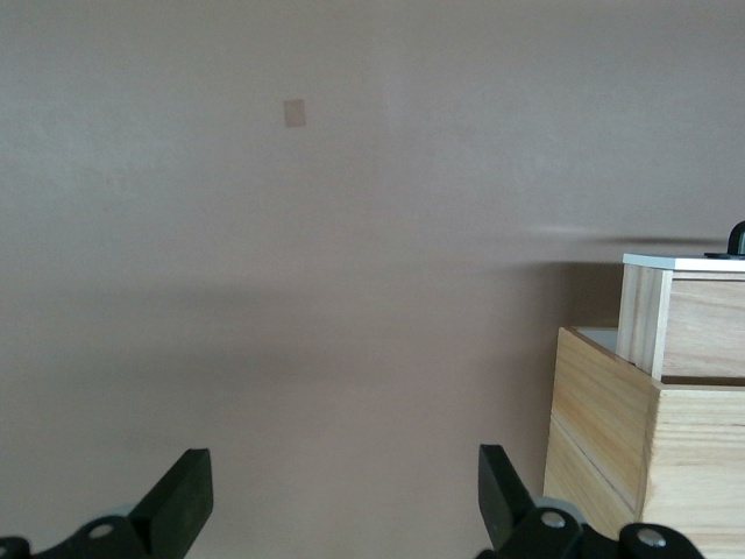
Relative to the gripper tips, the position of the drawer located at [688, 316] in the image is higher.
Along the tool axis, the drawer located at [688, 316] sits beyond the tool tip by 261 mm.
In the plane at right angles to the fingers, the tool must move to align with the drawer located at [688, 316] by 305 mm to the right and 10 mm up.
